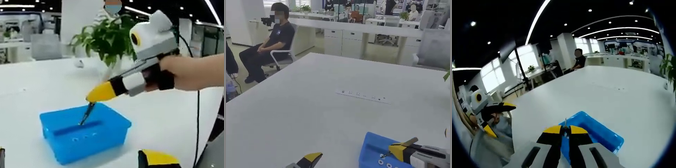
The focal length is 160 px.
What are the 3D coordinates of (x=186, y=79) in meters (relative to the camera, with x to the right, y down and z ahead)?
(0.130, -0.006, 0.247)

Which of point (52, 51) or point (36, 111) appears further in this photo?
point (52, 51)

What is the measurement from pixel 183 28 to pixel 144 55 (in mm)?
5964

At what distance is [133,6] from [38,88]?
16.248ft

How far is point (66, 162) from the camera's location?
9.75 inches

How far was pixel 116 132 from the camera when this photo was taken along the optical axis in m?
0.303

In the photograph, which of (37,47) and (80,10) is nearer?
(37,47)

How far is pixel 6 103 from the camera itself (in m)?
0.417

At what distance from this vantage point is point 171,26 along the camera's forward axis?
25.0 cm

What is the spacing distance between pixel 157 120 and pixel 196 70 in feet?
0.838

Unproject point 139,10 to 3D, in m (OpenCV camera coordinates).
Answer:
(1.060, -2.451, 4.790)

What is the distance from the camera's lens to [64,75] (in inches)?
30.88

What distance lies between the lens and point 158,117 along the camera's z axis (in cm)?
46.7

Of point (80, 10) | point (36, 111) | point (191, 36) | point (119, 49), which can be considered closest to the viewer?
point (36, 111)

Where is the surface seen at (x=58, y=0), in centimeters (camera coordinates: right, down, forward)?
(-166.1, -281.2, 439.3)

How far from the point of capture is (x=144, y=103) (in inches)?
21.99

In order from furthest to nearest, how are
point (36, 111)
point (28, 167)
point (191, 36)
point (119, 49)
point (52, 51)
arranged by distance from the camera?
1. point (191, 36)
2. point (52, 51)
3. point (119, 49)
4. point (36, 111)
5. point (28, 167)

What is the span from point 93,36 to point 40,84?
0.357 metres

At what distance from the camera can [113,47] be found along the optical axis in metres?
0.724

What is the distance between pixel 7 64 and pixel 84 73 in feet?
1.838

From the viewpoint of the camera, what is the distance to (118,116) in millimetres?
355

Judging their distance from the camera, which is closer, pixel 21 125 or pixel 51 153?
pixel 51 153

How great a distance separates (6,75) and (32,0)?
4.653 m
